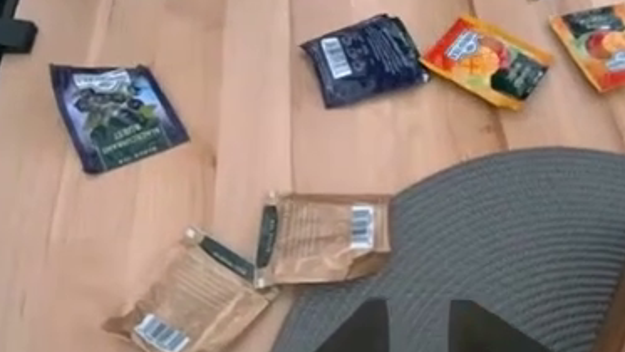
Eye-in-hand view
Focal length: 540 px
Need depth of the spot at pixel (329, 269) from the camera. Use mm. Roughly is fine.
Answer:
289 mm
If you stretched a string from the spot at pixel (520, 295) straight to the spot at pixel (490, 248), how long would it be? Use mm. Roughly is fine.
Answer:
32 mm
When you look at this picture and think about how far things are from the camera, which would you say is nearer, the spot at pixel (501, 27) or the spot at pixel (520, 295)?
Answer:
The spot at pixel (520, 295)
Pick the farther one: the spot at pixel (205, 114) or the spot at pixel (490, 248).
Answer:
The spot at pixel (205, 114)
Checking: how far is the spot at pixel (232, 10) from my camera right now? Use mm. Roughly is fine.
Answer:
419 mm
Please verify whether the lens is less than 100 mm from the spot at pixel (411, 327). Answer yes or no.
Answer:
No
